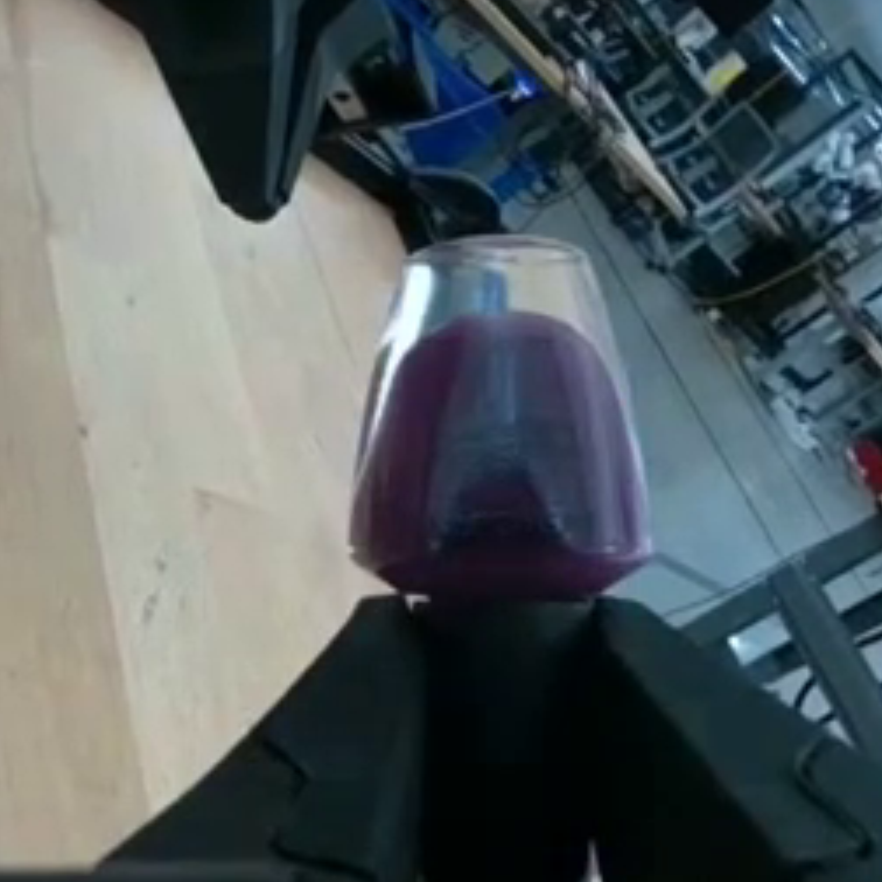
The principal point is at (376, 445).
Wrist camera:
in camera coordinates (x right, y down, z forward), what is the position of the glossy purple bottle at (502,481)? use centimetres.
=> (1.0, 0.3, 9.3)
